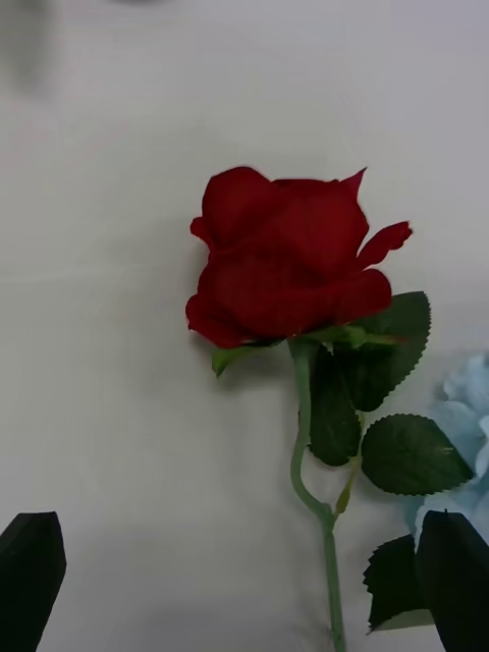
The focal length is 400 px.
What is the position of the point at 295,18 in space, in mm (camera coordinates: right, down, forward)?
(29, -167, 214)

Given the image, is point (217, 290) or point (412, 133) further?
point (412, 133)

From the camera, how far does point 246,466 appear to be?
0.615 ft

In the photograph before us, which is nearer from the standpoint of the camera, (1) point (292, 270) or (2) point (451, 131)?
(1) point (292, 270)

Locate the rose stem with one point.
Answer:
[301,446]

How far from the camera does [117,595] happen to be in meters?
0.17

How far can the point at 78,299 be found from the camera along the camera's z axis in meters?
0.17

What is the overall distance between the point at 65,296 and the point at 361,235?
124 millimetres

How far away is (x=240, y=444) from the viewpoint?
0.19 m

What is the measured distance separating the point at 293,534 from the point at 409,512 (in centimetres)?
6.2

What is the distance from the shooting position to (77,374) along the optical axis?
171mm

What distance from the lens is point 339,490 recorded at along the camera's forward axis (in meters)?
0.20

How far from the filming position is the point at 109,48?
185 mm

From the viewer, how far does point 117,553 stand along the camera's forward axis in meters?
0.17

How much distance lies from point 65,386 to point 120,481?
0.05m

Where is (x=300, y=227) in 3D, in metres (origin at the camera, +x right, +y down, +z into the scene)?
(0.020, -0.033, 0.136)

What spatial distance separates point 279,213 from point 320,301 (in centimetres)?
3.3

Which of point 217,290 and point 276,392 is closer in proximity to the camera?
point 217,290
